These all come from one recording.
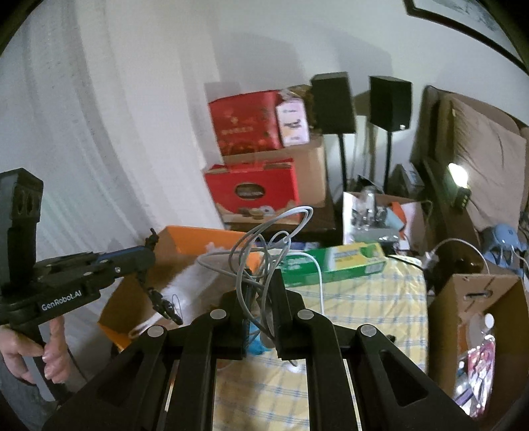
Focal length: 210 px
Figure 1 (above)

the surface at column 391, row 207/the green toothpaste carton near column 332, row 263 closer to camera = green toothpaste carton near column 332, row 263
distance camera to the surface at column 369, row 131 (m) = 0.878
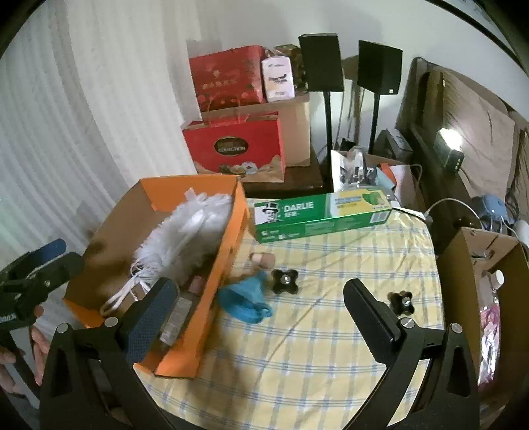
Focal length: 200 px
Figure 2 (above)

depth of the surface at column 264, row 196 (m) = 0.722
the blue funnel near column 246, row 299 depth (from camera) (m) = 0.225
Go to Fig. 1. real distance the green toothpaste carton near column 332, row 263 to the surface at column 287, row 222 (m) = 0.425
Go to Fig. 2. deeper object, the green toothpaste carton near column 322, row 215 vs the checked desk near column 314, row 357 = green toothpaste carton
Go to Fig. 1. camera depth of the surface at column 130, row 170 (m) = 0.375
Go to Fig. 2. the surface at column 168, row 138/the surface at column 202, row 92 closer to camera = surface at column 168, row 138
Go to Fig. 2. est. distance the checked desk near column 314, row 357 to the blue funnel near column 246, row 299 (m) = 0.116
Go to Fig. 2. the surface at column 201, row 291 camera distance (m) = 0.260
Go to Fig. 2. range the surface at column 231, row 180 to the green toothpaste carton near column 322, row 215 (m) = 0.151
